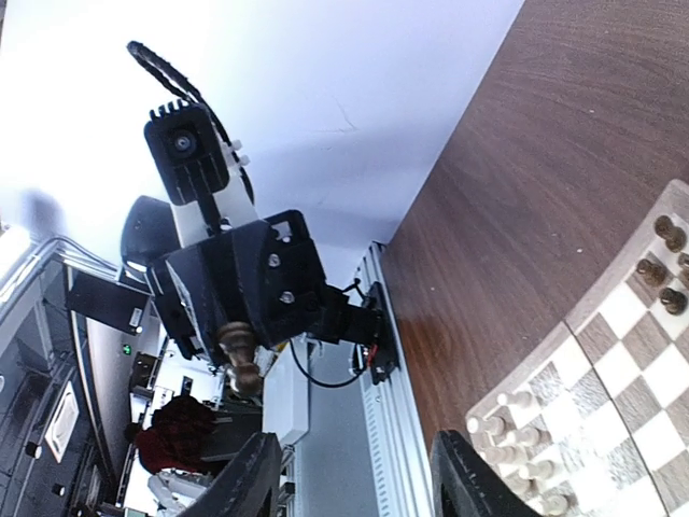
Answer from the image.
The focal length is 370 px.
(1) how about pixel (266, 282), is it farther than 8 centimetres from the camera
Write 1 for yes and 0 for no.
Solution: 1
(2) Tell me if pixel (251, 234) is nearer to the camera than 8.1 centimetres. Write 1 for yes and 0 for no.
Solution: 0
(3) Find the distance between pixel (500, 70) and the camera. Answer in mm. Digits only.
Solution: 494
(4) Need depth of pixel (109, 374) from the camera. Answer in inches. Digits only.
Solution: 123.9
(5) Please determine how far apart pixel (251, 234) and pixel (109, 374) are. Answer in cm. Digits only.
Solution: 407.8
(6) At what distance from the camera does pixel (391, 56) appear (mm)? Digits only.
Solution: 546
